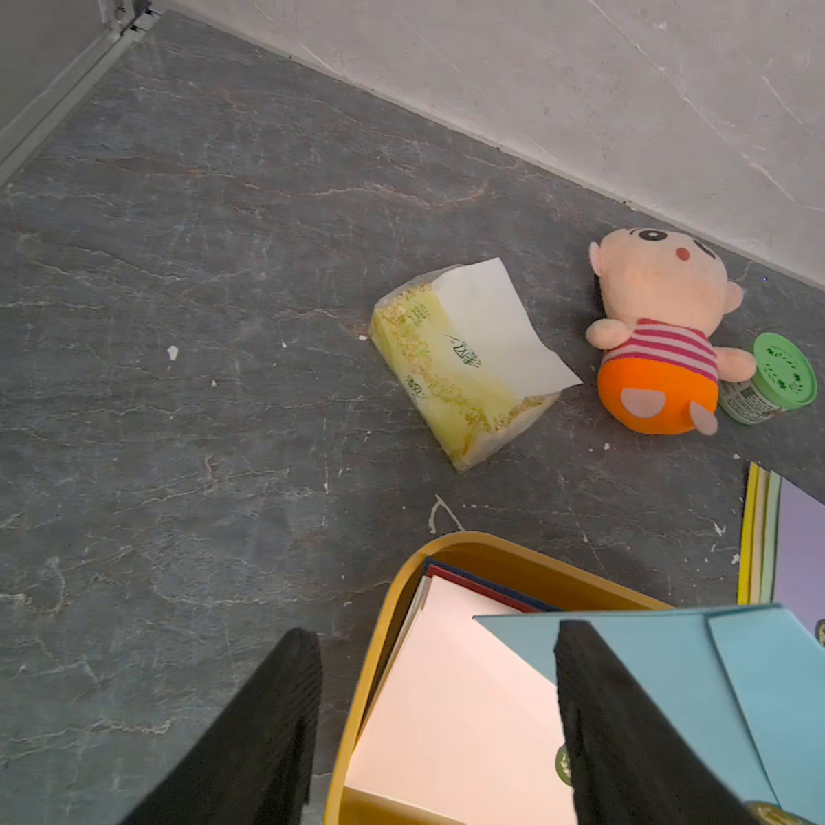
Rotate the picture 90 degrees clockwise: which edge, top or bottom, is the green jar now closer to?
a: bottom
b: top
a: bottom
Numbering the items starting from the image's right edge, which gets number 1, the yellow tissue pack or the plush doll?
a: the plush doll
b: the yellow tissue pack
a: the plush doll
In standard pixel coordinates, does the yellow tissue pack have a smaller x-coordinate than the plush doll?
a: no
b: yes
b: yes
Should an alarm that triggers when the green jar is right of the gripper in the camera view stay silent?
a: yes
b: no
b: no
